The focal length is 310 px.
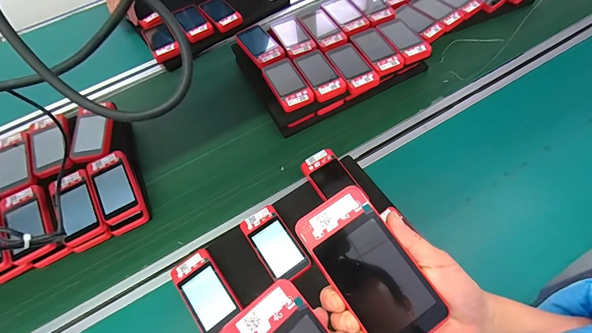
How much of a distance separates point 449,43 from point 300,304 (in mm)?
667

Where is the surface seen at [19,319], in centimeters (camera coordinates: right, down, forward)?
(-44.6, 24.6, 50.6)

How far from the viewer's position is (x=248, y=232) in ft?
1.625

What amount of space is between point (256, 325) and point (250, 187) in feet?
1.216

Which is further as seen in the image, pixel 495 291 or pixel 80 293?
pixel 495 291

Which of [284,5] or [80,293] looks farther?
[284,5]

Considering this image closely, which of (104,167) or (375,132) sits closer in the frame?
(104,167)

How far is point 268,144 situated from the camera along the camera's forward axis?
25.78 inches

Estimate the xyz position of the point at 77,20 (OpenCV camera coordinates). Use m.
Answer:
(-0.515, -0.344, 0.739)

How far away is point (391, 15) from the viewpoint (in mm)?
660

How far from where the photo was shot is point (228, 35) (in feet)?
2.405

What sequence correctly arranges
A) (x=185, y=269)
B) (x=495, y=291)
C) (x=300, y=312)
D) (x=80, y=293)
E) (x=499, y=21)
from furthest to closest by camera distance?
1. (x=495, y=291)
2. (x=499, y=21)
3. (x=80, y=293)
4. (x=185, y=269)
5. (x=300, y=312)

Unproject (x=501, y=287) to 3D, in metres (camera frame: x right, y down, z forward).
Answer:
(0.766, 0.450, 1.172)

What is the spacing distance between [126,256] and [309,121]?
0.404 m

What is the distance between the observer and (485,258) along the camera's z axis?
118.1cm

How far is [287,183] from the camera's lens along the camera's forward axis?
56.8 centimetres

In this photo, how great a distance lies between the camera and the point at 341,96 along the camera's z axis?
1.959ft

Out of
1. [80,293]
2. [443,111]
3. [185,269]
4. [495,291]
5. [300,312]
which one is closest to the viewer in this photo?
[300,312]

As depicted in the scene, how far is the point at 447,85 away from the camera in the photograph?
0.633 m

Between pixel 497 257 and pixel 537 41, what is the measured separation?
77.1 centimetres

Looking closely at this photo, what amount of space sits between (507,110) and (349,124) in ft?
2.080

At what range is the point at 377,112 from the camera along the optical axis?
648 millimetres

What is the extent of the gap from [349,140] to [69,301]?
576mm
